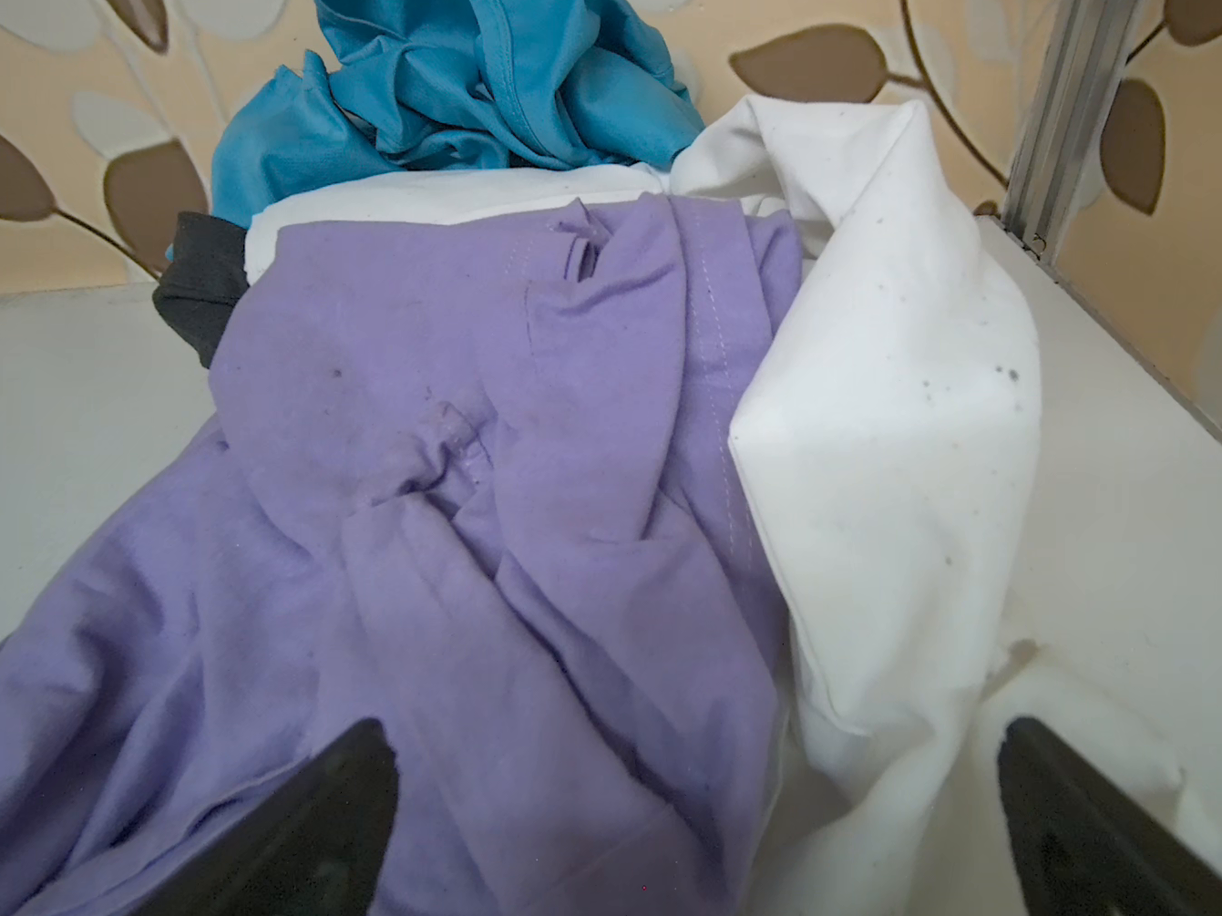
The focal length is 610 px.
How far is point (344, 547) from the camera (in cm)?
15.3
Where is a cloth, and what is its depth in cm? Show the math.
Position in the image: (200, 291)
Edge pixels: (184, 340), (222, 220)
Size in pixels = √((222 − 184)² + (340 − 220)²) = 126 px
Real size ≈ 5.3 cm
Depth = focal length × real size ÷ size in pixels = 610 × 5.3 ÷ 126 = 25.7 cm
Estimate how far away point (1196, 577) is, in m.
0.229
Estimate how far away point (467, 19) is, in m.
0.325
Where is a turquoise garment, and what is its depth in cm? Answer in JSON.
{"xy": [504, 63], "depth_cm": 28.7}
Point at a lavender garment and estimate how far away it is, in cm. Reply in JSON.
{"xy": [443, 538], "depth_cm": 15.4}
